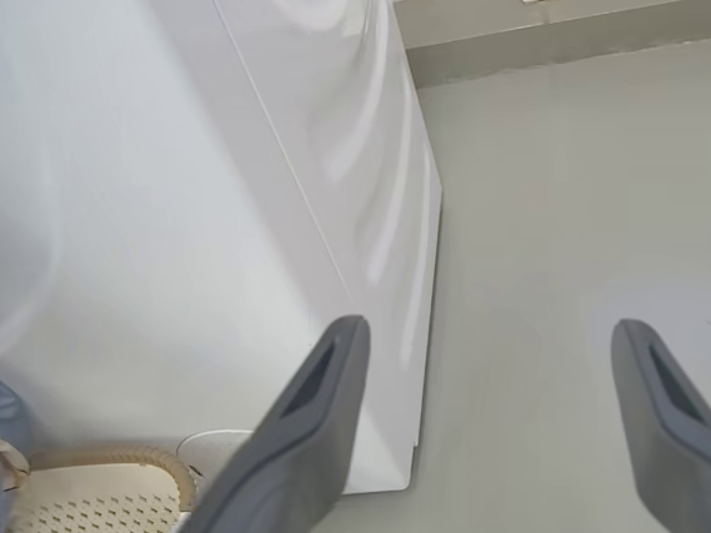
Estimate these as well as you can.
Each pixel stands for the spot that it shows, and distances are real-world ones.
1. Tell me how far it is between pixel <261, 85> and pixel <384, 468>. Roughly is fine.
27 centimetres
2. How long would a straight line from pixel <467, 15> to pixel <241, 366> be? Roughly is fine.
69 centimetres
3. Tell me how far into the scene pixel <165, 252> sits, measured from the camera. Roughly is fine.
31 centimetres
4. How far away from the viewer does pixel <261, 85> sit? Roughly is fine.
30 centimetres
